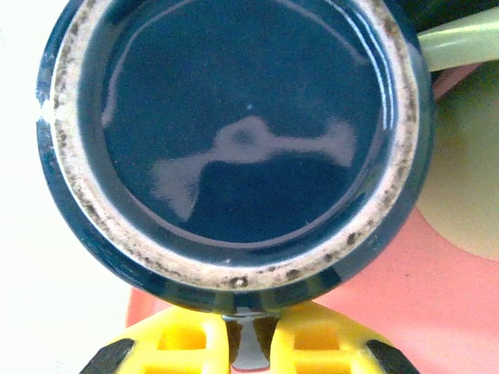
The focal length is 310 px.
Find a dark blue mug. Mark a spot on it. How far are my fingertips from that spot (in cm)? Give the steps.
Where the fingertips would meet: pixel (251, 307), depth ≈ 9.3 cm
Dark blue mug: pixel (235, 147), depth ≈ 6.2 cm
Ahead = object depth − fingertip depth = 6.2 − 9.3 = -3.1 cm
Right of the fingertips ≈ -0.3 cm
Down from the fingertips ≈ -4.4 cm
Distance = √(ahead² + right² + down²) = √((-3.1)² + (-0.3)² + (-4.4)²) = 5.4 cm
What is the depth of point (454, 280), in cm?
13.1
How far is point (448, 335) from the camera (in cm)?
13.0
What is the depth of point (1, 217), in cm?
16.7
